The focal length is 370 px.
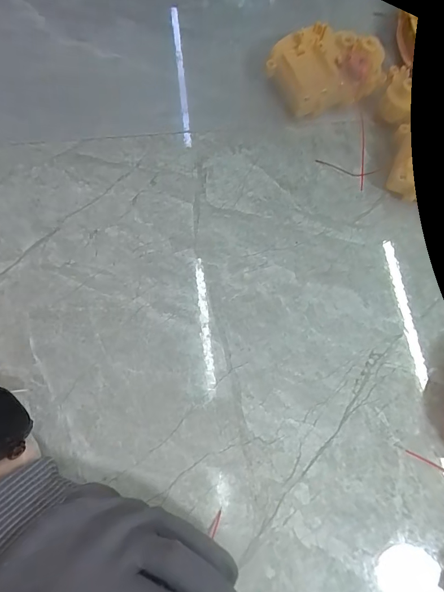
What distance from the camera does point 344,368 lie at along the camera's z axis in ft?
0.90

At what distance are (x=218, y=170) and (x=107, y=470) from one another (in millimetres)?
249

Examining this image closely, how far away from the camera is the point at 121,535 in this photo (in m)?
0.19

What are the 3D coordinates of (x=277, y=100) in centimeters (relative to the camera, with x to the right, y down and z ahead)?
(5.0, -17.8, 34.0)

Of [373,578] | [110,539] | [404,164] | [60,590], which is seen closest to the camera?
[60,590]

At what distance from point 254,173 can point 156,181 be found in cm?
8.6

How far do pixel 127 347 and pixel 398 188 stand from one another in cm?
25.3

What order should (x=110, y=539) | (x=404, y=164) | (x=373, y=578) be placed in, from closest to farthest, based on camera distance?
1. (x=110, y=539)
2. (x=373, y=578)
3. (x=404, y=164)

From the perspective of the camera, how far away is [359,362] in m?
0.28

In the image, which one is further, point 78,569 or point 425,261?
point 425,261

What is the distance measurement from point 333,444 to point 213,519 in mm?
94

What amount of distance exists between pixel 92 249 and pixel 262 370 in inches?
6.40

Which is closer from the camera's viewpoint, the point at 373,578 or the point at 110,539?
the point at 110,539

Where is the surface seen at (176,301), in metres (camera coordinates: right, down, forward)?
(-0.035, 0.004, 0.284)

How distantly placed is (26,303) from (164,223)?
0.398ft

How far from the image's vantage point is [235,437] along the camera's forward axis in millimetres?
254

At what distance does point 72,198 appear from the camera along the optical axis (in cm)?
30.8

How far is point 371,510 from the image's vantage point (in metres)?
0.24

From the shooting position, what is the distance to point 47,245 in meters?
0.29

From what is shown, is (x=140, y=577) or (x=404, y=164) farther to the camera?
(x=404, y=164)

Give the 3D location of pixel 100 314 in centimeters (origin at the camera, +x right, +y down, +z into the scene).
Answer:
(-9.1, 1.4, 27.7)

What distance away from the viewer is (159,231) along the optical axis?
0.30 m

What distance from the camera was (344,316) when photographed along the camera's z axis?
0.941 feet
